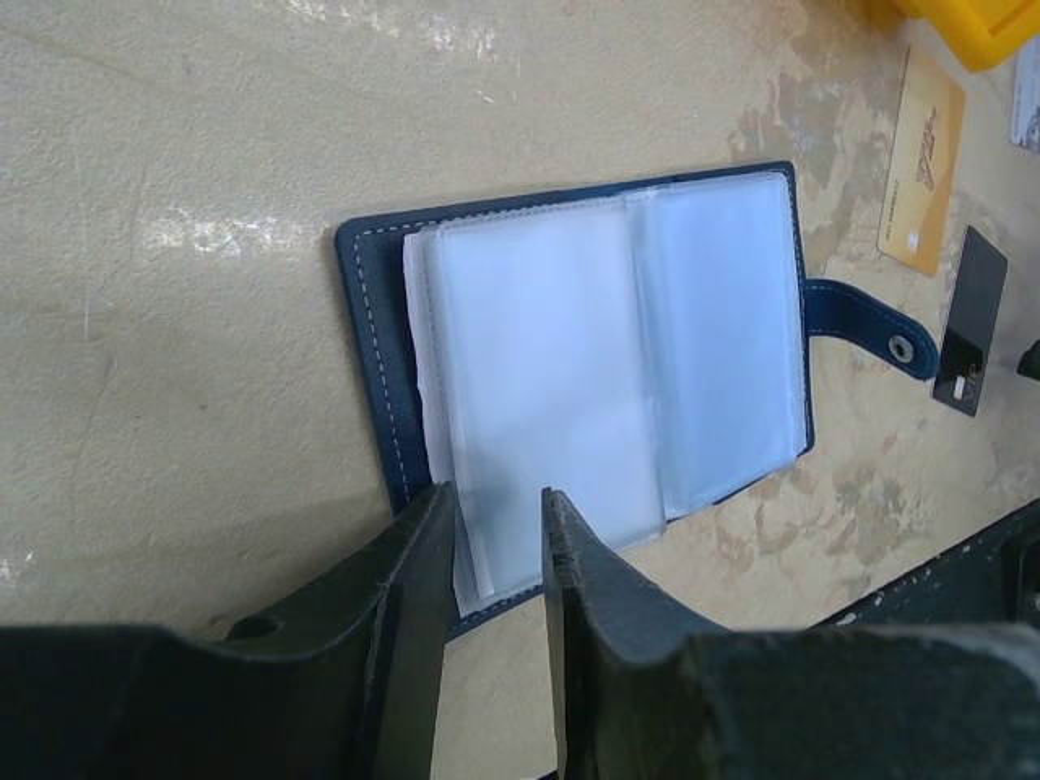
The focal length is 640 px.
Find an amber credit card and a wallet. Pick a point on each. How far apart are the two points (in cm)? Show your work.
Amber credit card: at (930, 122), depth ~ 27.0 cm
Wallet: at (593, 342), depth ~ 16.2 cm
Offset in the image plane ~ 18.7 cm
Depth offset = 27.0 - 16.2 = 10.8 cm
Distance = sqrt(offset in the image plane**2 + depth offset**2) = sqrt(18.7**2 + 10.8**2) = 21.6 cm
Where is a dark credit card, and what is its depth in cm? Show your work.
Pixel: (983, 267)
Edges: (953, 406), (988, 243)
Span in the image = sqrt((988 - 953)**2 + (406 - 243)**2) = 167 px
Actual span ~ 8.4 cm
Distance = focal length * actual span / span in the image = 640 * 8.4 / 167 = 32.2 cm
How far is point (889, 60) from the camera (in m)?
0.247
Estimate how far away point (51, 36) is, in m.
0.105
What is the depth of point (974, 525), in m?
0.343
